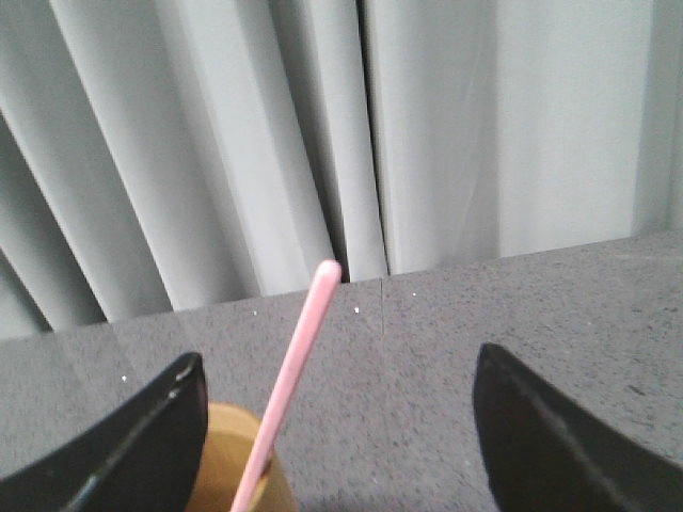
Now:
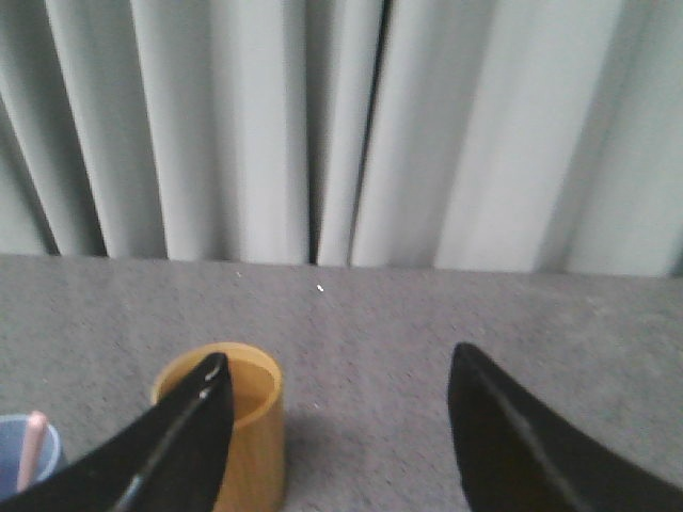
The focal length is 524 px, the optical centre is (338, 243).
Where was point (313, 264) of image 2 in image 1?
[344, 282]
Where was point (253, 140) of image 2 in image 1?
[235, 141]
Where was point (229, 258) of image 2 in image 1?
[244, 297]
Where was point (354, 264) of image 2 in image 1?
[396, 271]
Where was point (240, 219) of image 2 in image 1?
[247, 246]
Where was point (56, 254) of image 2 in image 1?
[47, 332]
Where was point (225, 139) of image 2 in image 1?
[205, 149]
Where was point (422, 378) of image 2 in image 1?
hidden
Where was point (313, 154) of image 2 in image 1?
[314, 143]
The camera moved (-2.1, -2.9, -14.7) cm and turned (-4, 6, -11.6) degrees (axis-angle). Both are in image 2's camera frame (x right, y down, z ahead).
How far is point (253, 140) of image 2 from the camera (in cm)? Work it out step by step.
Match in image 1: (235, 141)
Lens distortion: small
Corrected for the turn = (235, 141) rotated by (4, -6, 11.6) degrees = (202, 74)
Shift in y = 74 - 140 = -66 px
Pixels from centre = 74 - 243 = -169 px
Depth = (focal length * move down - pixels from centre * move ahead) / shift = (524 * (-2.9) - (-169) * (-14.7)) / (-66) = (-1519.6 - 2484.3) / (-66) = -4003.9 / (-66) = 60.7 cm
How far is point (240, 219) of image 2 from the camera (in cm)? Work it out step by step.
Match in image 1: (247, 246)
Lens distortion: small
Corrected for the turn = (247, 246) rotated by (4, -6, 11.6) degrees = (194, 185)
Shift in x = 194 - 240 = -46 px
Pixels from centre = 194 - 338 = -144 px
Depth = (focal length * move right - pixels from centre * move ahead) / shift = (524 * (-2.1) - (-144) * (-14.7)) / (-46) = (-1100.4 - 2116.8) / (-46) = -3217.2 / (-46) = 69.9 cm
